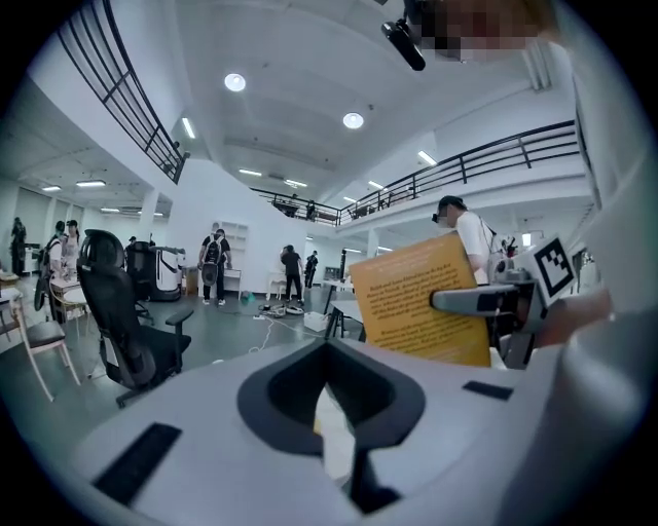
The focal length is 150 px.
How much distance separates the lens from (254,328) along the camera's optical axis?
215.8cm

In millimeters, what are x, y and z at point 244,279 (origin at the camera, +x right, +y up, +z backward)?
(-2235, -448, -3815)

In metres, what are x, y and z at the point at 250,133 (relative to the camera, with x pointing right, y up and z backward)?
(-3.121, 5.209, -4.736)

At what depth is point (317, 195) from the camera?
30.932 feet

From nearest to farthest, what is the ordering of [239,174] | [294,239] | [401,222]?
[401,222] → [294,239] → [239,174]

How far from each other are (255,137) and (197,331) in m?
7.09

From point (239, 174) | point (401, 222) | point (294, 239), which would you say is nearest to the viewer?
point (401, 222)

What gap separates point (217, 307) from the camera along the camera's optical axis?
104.76 inches

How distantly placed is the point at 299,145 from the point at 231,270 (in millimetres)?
5749

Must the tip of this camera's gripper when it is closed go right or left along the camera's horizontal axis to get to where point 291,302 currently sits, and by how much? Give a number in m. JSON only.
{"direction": "left", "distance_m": 0.984}

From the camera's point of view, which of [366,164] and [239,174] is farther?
[239,174]

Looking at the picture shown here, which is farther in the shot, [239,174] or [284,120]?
[239,174]

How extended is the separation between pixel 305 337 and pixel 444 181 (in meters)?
4.25

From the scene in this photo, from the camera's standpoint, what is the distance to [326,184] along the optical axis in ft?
26.64

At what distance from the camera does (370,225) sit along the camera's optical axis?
4685 millimetres

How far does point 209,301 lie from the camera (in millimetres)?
2845

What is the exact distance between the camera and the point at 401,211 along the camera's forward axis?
354.9 cm

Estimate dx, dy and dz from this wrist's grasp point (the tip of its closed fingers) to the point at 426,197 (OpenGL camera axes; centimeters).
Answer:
(210.6, 147.5, -279.5)

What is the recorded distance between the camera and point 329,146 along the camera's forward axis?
5484mm

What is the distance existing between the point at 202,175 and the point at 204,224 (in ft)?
4.68

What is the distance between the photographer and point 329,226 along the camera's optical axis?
20.962 ft

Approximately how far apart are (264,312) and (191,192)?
3.67 meters

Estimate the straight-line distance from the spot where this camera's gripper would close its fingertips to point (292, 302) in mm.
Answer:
4096

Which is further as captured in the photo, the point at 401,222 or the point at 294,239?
the point at 294,239

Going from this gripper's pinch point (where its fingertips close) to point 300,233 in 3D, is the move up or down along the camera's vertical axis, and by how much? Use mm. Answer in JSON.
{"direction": "up", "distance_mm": 956}

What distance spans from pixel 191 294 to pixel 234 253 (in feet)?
4.81

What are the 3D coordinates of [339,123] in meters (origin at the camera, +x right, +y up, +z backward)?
(0.385, 4.805, -4.280)
